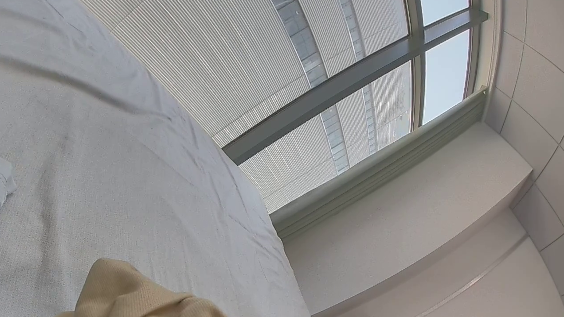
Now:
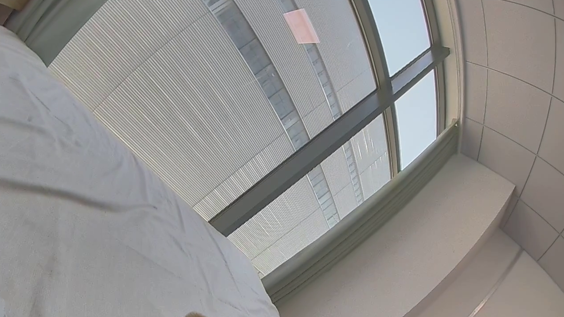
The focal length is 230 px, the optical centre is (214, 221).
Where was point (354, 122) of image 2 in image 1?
[379, 65]
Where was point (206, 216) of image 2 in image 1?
[217, 143]
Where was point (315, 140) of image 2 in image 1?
[335, 78]
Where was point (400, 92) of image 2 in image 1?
[432, 43]
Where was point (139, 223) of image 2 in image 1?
[153, 129]
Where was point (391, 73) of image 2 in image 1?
[425, 23]
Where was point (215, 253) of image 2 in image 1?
[227, 176]
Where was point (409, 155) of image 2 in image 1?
[432, 111]
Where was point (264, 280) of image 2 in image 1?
[270, 215]
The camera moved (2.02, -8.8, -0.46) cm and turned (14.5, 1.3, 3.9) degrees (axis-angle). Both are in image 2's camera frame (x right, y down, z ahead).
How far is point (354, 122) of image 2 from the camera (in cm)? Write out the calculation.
In image 1: (379, 65)
Lens distortion: too large to triangulate
Depth by eye ≈ 134.7 cm
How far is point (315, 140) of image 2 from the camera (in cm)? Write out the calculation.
In image 1: (335, 78)
Lens distortion: too large to triangulate
Depth by eye ≈ 144.0 cm
